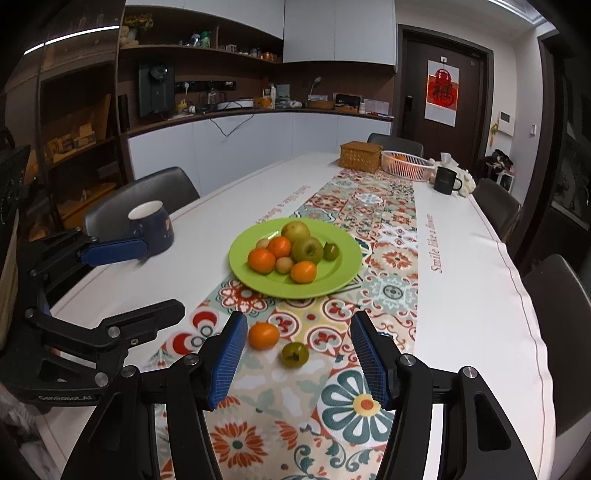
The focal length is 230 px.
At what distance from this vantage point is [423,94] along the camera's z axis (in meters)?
1.586

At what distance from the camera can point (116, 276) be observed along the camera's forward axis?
13.16 inches

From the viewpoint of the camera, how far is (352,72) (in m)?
1.610

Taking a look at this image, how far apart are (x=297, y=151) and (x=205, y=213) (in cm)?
174.8

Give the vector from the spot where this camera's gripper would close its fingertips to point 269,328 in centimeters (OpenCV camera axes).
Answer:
(-3.4, 4.6, 11.5)

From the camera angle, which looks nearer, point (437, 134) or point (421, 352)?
point (421, 352)

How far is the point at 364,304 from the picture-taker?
1.011 feet

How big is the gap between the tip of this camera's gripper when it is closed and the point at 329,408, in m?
0.138

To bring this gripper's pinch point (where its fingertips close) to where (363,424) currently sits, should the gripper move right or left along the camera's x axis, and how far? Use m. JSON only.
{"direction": "right", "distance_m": 0.063}

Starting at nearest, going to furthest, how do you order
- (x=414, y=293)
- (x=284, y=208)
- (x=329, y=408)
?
(x=329, y=408), (x=414, y=293), (x=284, y=208)

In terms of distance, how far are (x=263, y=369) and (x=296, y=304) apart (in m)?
0.106

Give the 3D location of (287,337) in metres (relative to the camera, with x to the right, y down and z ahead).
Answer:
(-0.014, 0.101, 0.264)

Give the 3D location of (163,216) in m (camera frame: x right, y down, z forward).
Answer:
(-0.259, -0.073, 0.377)

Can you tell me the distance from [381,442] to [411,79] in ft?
8.445

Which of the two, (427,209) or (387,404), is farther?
(427,209)

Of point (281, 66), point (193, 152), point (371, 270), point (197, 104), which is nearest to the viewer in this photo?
point (371, 270)

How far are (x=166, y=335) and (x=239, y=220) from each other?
0.317 meters

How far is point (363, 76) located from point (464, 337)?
2.277m

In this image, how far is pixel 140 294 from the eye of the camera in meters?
0.305

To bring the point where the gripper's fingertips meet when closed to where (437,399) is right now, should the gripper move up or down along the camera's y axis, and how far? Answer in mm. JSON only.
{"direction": "down", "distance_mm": 19}

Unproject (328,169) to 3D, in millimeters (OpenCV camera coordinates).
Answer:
(119, -343, 875)

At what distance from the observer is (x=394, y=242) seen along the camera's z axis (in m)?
0.444

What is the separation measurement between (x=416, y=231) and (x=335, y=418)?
0.446 meters

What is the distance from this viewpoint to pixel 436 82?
144.3 centimetres

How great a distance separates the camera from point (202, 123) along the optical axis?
102.3 cm

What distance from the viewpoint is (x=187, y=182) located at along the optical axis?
2.024 ft

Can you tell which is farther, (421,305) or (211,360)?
(421,305)
